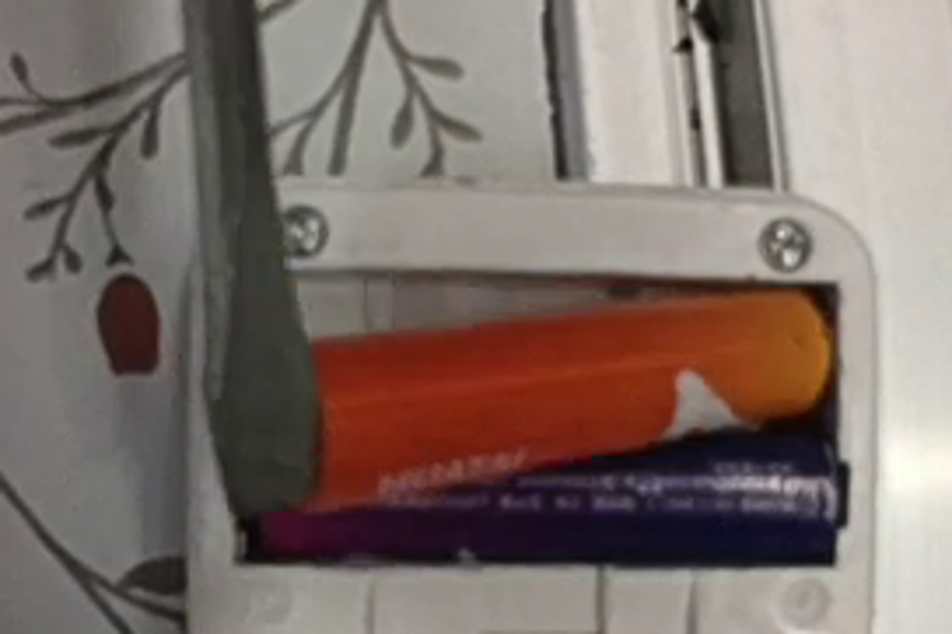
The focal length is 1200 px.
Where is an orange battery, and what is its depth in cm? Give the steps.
Position in the image: (432, 408)
Edge pixels: (324, 425), (832, 364)
Size in pixels = √((832 − 324)² + (425 − 364)²) = 512 px
Physical size ≈ 3.7 cm
Distance = focal length × physical size / size in pixels = 1200 × 3.7 / 512 = 8.7 cm
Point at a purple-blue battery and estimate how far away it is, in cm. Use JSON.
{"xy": [726, 502], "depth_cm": 8.6}
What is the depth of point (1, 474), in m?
0.095
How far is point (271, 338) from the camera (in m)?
0.083
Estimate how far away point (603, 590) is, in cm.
8.5
